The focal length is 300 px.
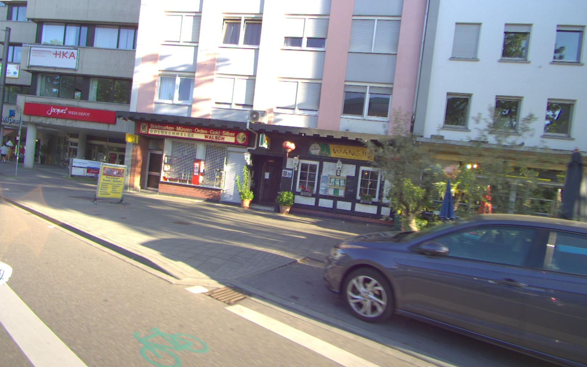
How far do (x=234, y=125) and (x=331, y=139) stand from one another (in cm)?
436

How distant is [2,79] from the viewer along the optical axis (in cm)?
2673

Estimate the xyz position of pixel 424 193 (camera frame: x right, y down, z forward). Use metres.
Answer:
(2.44, 0.03, 5.70)

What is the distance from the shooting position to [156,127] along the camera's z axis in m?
15.6

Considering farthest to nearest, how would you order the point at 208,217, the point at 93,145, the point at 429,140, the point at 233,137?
the point at 93,145, the point at 233,137, the point at 429,140, the point at 208,217

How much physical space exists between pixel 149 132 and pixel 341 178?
10147 mm

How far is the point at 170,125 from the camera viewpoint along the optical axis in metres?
15.6

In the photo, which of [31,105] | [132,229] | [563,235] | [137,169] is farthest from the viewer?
[31,105]

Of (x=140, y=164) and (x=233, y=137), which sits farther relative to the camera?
(x=140, y=164)

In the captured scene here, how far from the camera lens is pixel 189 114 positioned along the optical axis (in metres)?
15.5

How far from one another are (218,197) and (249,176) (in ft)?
6.36

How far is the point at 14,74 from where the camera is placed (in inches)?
1151

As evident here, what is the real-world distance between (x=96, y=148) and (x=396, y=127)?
37181mm

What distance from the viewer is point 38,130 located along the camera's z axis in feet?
97.0

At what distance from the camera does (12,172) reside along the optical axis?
20.3m

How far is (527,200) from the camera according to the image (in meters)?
4.96

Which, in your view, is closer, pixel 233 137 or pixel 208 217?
pixel 208 217

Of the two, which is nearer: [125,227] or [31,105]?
[125,227]

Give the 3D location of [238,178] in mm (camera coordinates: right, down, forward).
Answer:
(-2694, -611, 14303)

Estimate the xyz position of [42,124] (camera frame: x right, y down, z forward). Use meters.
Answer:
(-19.63, -5.08, 23.47)

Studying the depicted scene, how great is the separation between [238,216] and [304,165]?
5.94 m

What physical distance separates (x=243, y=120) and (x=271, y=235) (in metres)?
8.11

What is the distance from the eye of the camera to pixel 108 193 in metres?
11.0
